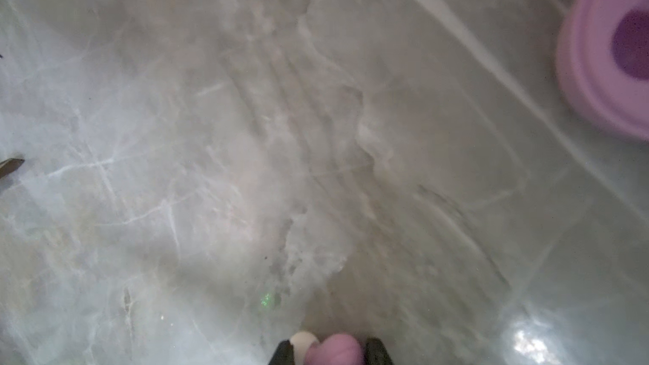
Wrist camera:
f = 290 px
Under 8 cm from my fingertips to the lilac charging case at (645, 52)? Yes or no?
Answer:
No
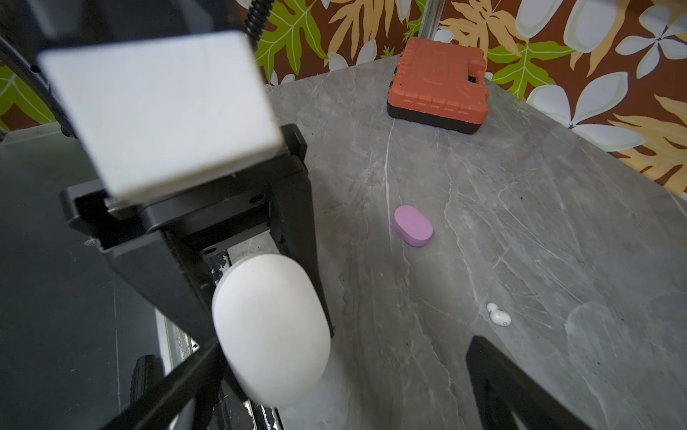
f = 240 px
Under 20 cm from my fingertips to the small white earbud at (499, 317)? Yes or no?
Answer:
No
